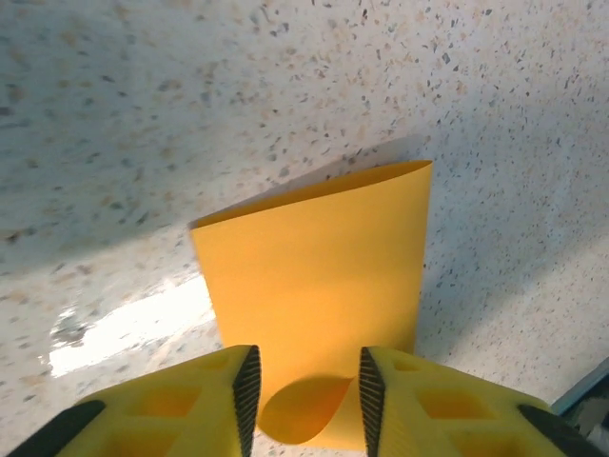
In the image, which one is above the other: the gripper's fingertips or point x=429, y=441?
the gripper's fingertips
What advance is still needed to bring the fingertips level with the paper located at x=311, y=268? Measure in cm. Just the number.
5.7
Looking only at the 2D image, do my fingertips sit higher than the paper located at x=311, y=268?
no
